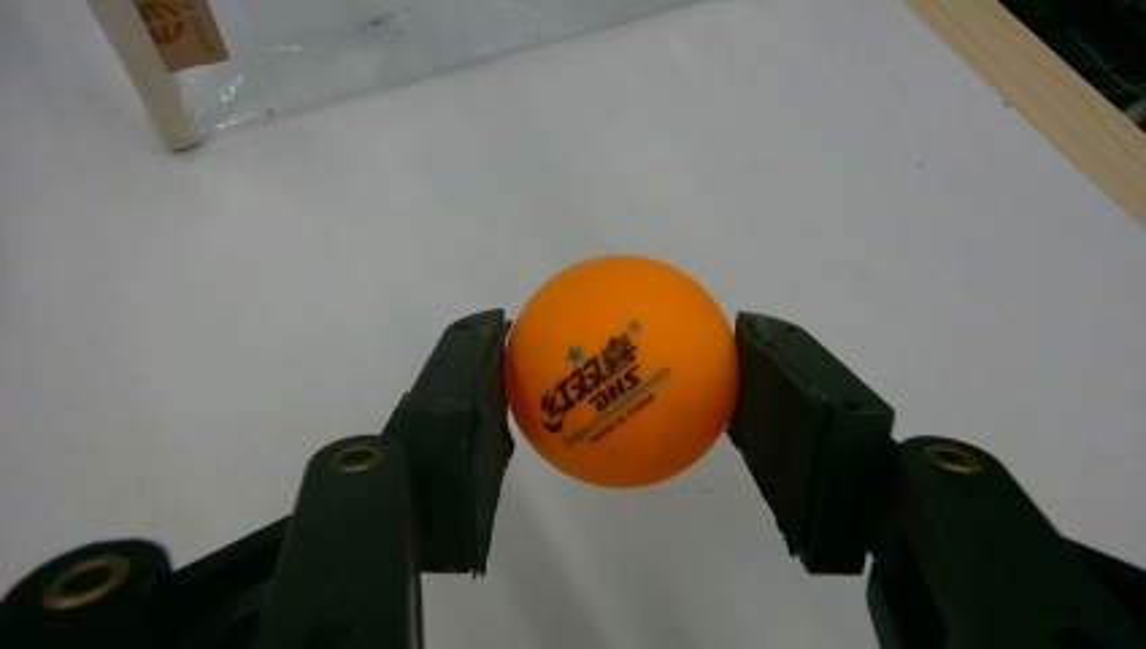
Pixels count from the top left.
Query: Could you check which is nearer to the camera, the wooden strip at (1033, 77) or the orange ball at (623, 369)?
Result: orange ball
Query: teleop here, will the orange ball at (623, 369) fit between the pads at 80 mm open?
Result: yes
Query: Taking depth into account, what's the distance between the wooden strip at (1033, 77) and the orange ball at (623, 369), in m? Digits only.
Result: 0.365
